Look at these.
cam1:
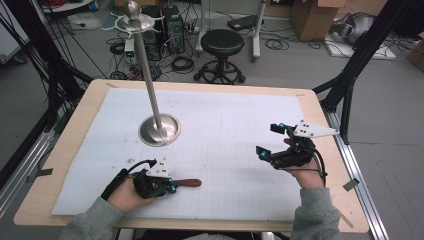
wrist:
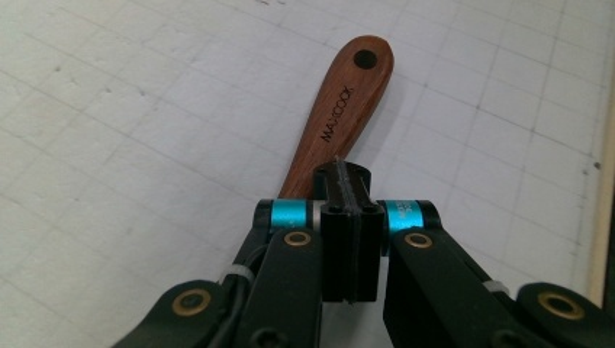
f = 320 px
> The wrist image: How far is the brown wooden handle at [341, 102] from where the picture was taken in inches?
approx. 4.0 inches
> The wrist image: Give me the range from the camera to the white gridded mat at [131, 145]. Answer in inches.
approx. 4.7 inches
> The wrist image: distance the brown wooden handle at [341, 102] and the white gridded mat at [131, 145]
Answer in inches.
approx. 3.2 inches
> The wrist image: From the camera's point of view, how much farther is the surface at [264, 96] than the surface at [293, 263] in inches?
approx. 2.7 inches
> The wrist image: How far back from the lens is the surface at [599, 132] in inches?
approx. 5.1 inches
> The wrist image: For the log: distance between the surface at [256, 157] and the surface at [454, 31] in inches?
approx. 4.5 inches
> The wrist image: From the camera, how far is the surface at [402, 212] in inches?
approx. 3.1 inches
